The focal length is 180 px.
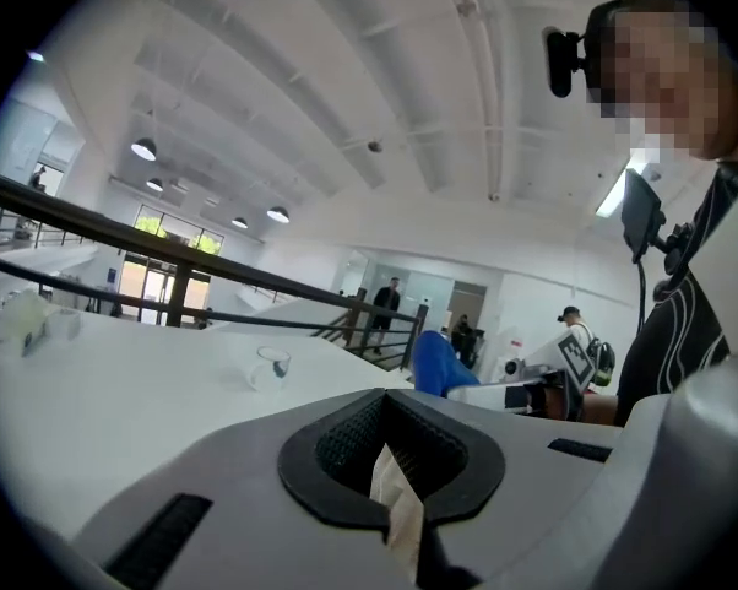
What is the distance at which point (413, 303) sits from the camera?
508.4 cm

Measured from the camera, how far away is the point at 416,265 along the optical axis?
499.1cm

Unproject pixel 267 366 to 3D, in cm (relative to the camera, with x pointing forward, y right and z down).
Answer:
(37.3, -22.7, 15.7)

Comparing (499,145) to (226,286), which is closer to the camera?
(499,145)

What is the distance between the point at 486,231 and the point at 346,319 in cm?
312.3

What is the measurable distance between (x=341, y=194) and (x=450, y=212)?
2.86m

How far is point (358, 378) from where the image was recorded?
2.171 ft

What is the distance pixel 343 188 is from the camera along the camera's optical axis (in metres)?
4.50

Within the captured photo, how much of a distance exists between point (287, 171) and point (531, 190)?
5114 mm

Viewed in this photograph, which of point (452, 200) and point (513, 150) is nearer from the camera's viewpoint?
point (513, 150)

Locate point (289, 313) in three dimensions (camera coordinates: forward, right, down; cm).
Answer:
(255.4, -113.2, 25.9)

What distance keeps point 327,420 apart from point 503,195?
3.75 metres

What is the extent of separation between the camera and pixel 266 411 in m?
0.33

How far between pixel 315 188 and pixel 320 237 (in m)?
1.26

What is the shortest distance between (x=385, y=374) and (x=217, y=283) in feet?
21.13

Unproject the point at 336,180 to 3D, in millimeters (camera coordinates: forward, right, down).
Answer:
(4188, -828, -2824)

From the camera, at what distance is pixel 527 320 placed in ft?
7.29

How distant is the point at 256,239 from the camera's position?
240.67 inches

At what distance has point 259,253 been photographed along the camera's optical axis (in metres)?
6.28

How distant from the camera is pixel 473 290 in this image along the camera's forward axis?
14.848 feet

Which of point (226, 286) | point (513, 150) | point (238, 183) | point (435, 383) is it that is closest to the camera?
point (435, 383)

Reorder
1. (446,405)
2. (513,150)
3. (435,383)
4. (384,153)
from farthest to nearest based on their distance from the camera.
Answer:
(384,153) > (513,150) > (435,383) > (446,405)

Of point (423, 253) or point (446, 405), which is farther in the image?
point (423, 253)
